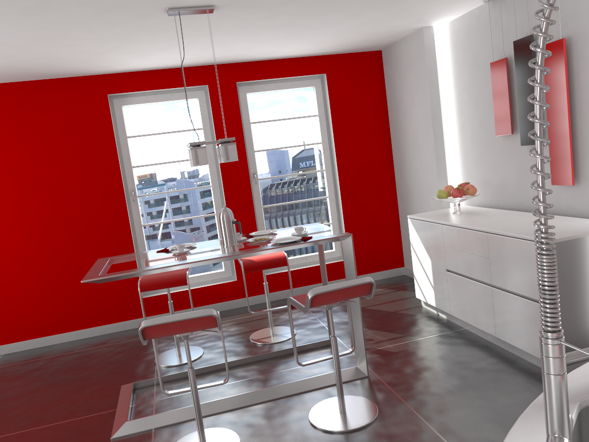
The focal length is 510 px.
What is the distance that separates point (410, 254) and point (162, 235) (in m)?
2.78

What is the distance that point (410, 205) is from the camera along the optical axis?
5669 mm

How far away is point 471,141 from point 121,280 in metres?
3.73

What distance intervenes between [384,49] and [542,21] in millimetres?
5152

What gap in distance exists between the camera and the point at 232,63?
17.6 feet

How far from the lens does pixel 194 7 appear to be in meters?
3.33

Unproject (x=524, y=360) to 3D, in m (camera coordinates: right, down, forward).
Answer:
(1.55, 0.94, 3.44)

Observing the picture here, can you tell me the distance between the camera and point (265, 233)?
3.79m

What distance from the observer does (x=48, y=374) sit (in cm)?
435

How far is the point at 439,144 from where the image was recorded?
4.98 m

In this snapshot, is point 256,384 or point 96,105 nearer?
point 256,384

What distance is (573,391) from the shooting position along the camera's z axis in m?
1.29

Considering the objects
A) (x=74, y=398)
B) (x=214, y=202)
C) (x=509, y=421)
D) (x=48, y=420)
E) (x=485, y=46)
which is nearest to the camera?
(x=509, y=421)

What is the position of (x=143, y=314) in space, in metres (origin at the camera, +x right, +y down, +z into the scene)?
(-1.21, 0.75, 4.09)

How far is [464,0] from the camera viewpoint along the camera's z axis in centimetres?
407

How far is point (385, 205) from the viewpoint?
19.5 feet

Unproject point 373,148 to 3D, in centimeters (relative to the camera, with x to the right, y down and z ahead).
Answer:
(90, -83, 583)

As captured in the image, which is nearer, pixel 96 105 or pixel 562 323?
pixel 562 323

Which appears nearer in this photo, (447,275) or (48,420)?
(48,420)

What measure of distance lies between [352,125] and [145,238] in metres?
2.59

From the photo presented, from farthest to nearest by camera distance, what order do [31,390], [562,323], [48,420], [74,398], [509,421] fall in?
[31,390], [74,398], [48,420], [562,323], [509,421]

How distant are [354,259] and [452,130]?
89.7 inches

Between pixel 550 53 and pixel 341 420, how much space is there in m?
2.57
